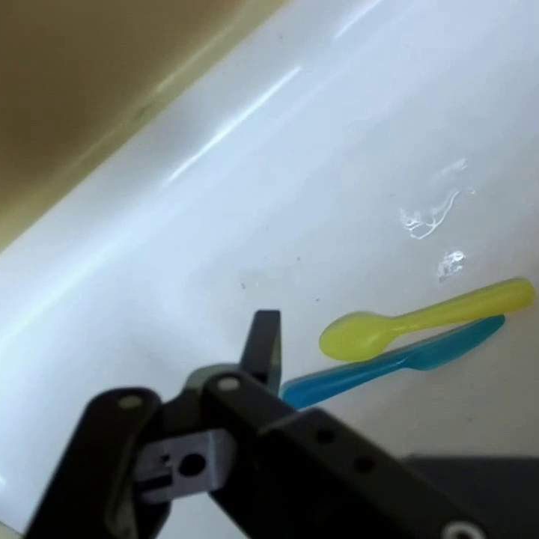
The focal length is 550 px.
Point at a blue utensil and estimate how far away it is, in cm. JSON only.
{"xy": [423, 356], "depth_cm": 40.5}
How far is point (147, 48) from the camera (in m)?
0.140
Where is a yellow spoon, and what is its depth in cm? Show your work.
Location: (356, 337)
Opposite edges: (320, 345), (533, 299)
Size in pixels = √((533 - 320)² + (345 - 299)²) = 218 px
Actual size ≈ 15.8 cm
Distance = focal length · actual size / size in pixels = 550 · 15.8 / 218 = 39.9 cm
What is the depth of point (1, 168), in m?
0.146
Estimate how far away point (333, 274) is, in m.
0.374
